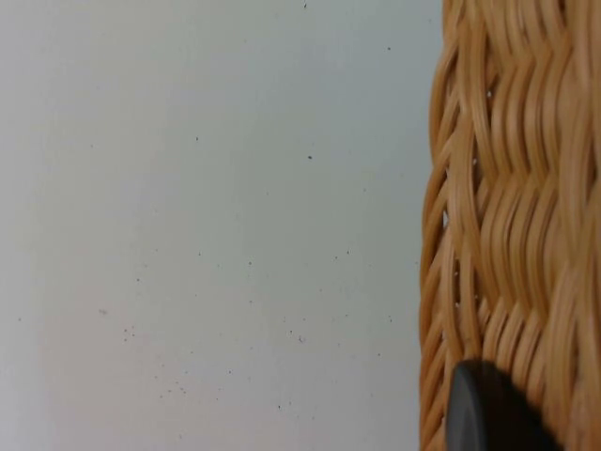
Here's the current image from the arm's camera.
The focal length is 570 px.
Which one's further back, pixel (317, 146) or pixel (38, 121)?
Pixel (317, 146).
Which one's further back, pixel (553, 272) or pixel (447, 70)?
Pixel (447, 70).
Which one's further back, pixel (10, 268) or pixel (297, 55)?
Pixel (297, 55).
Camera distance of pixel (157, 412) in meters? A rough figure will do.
0.23 m.
